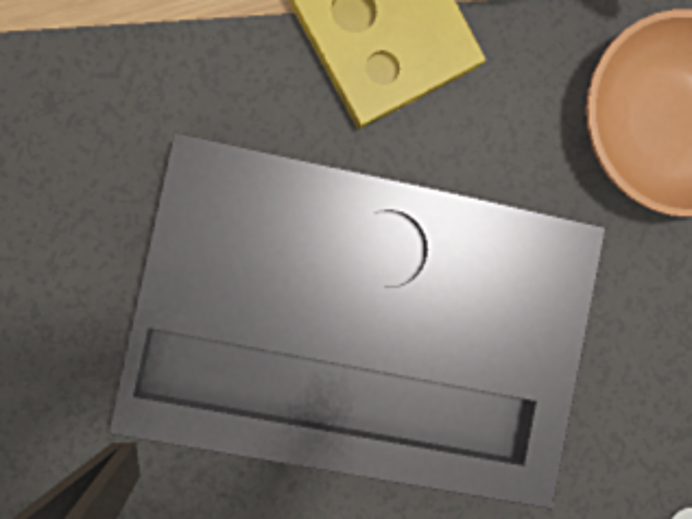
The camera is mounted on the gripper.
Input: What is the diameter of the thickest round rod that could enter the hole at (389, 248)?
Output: 1.3 inches
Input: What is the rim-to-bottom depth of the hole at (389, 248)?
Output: 0.3 inches
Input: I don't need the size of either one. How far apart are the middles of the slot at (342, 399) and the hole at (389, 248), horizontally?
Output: 2.5 inches
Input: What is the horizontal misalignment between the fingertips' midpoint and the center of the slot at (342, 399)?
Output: 1.2 inches
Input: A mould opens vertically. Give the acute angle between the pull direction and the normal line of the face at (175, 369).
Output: 0 degrees
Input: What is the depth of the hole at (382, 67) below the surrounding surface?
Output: 0.2 inches
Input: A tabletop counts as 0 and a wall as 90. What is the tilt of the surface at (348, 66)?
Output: 1 degree
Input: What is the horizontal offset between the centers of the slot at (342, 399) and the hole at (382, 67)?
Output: 5.5 inches
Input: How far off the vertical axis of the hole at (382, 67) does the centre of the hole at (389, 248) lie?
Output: 3.0 inches
